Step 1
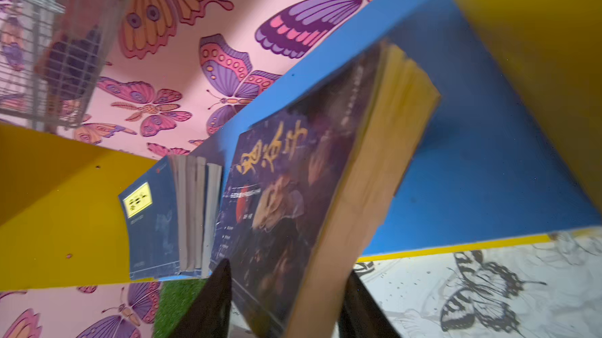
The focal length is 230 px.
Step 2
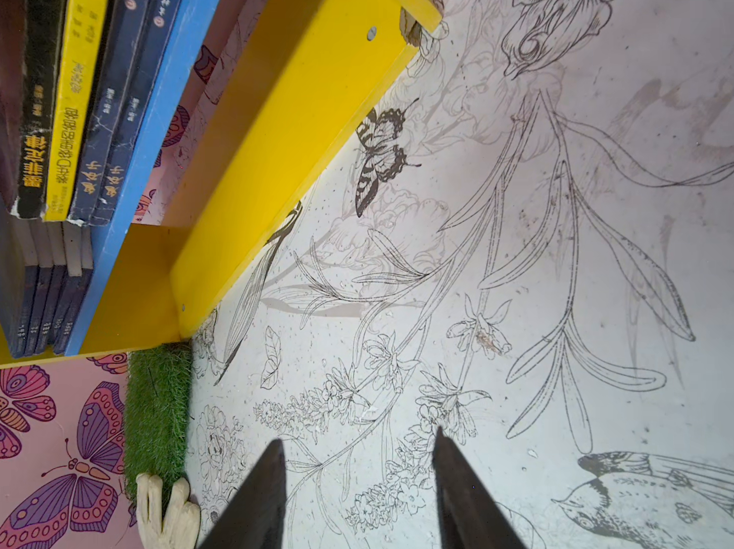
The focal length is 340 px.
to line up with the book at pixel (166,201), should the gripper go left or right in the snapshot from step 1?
Left.
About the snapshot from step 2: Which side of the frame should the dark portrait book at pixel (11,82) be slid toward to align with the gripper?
Right.
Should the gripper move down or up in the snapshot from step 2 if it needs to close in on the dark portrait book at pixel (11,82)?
Up.
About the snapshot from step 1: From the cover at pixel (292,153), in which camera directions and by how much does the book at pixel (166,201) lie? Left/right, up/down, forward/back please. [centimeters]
15.1 cm to the left, 6.4 cm down, 14.3 cm forward.
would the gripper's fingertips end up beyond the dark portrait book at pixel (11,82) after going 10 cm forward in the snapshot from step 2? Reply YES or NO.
NO.
